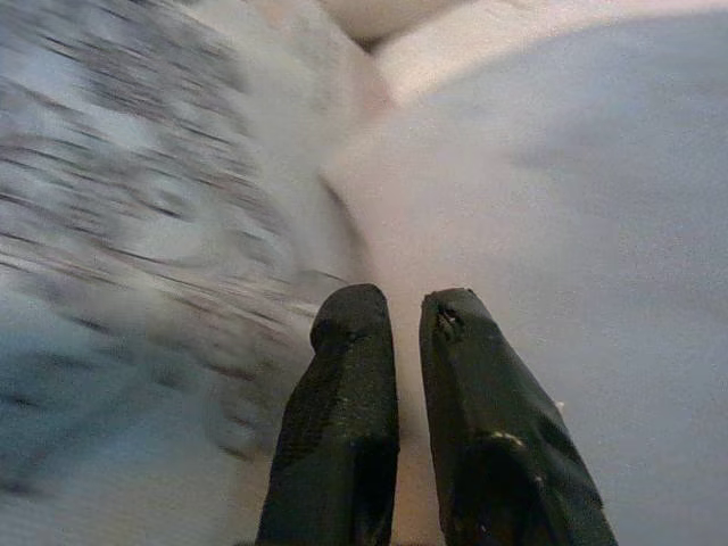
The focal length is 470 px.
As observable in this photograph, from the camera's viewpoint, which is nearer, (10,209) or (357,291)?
(357,291)

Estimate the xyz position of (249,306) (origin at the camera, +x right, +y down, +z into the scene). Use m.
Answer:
(-0.041, 0.010, 0.162)

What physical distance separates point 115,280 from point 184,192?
61mm

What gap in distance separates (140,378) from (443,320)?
0.084 m

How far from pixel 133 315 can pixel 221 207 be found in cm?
7.9

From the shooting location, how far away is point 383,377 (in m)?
0.070

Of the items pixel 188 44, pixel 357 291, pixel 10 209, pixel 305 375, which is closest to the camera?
pixel 305 375

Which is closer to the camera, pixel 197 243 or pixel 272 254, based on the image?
pixel 197 243

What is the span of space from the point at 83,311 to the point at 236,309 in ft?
0.156

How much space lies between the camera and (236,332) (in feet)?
0.487

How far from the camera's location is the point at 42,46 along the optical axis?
0.166 m

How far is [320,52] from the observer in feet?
1.703

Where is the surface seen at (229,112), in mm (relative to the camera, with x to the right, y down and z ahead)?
(-76, -91, 252)

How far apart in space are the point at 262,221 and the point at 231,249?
0.036 metres

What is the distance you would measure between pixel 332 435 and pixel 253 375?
0.301ft

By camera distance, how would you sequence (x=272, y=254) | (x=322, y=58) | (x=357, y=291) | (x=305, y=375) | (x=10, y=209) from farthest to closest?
(x=322, y=58), (x=272, y=254), (x=10, y=209), (x=357, y=291), (x=305, y=375)

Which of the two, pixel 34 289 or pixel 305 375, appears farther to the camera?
pixel 34 289

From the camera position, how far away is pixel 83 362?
0.365ft

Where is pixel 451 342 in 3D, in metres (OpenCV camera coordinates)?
(0.013, 0.011, 0.074)

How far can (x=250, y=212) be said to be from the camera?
210 millimetres

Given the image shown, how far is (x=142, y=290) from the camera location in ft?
0.435

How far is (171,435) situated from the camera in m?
0.119

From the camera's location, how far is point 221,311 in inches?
5.88
